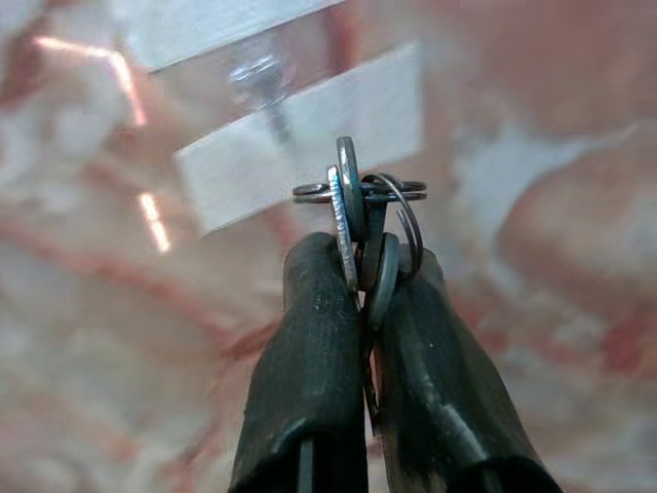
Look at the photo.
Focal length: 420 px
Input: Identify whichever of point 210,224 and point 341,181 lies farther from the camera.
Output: Point 210,224 lies farther out.
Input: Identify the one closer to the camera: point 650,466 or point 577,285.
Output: Point 577,285 is in front.
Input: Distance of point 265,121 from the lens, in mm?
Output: Somewhere near 150 millimetres.
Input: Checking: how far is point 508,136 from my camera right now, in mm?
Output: Close to 139 millimetres.
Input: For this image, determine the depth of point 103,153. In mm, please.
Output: 165 millimetres from the camera.
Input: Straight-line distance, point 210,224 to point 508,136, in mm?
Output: Around 118 millimetres, point to point.
